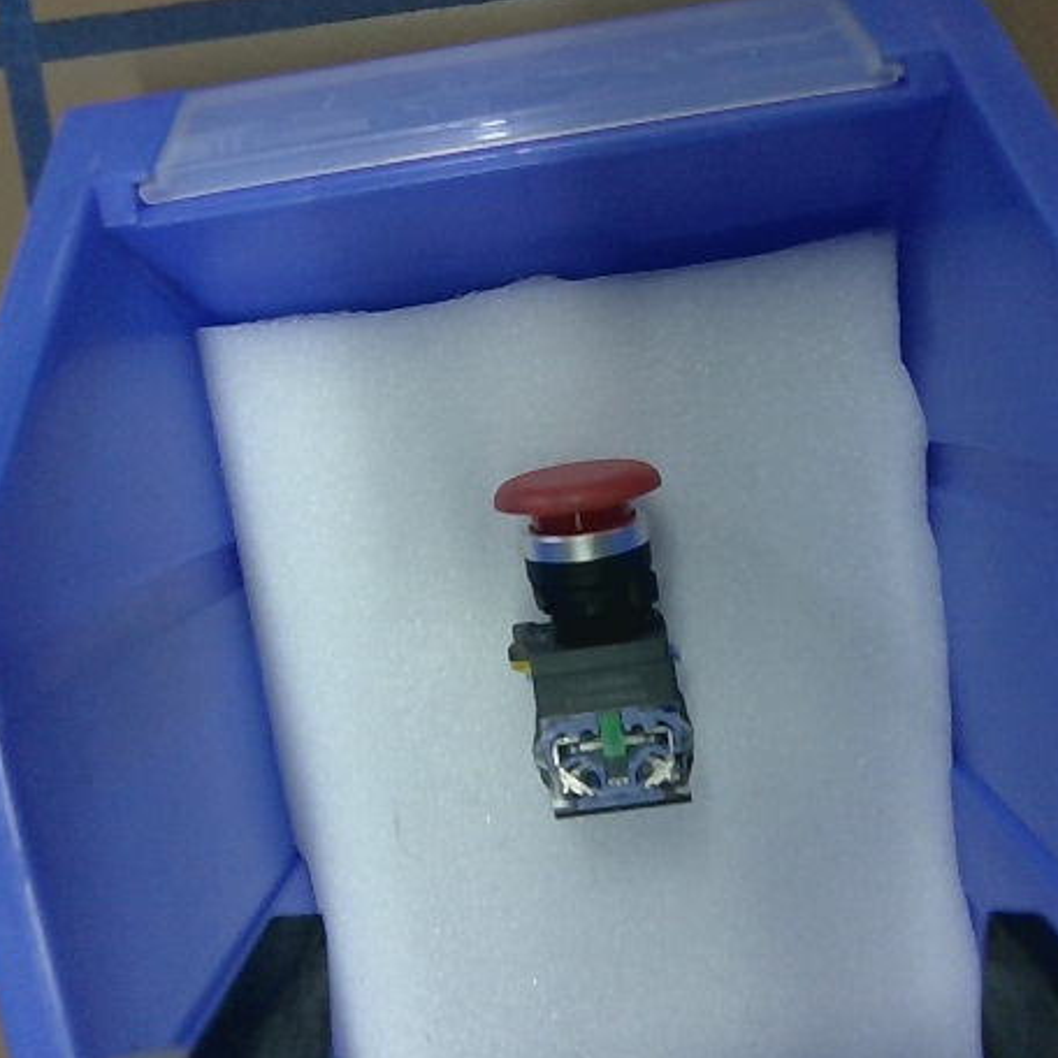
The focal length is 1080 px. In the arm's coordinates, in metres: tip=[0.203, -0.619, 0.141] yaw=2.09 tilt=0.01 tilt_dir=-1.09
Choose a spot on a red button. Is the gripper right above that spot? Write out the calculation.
Red button: at (583, 497)
Spot straight below the gripper: (643, 756)
Error right in the image ≈ -0.012 m
Error up in the image ≈ 0.060 m
Image right, in the arm's axes = (cos(yaw), sin(yaw)) = (cos(2.09), sin(2.09)) = (-0.496, 0.868)
Image up, in the arm's axes = (-sin(yaw), cos(yaw)) = (-0.868, -0.496)
Move = error right * image right + error up * image up = -0.012 * (-0.496, 0.868) + 0.060 * (-0.868, -0.496) = (-0.046, -0.040) m
Goal = tip + move = (0.203, -0.619) + (-0.046, -0.040) = (0.157, -0.659) m
Distance to move = sqrt((-0.046)^2 + (-0.040)^2) = 0.061 m
Lined up (within 0.02 m)? 0.061 >= 0.02, so no
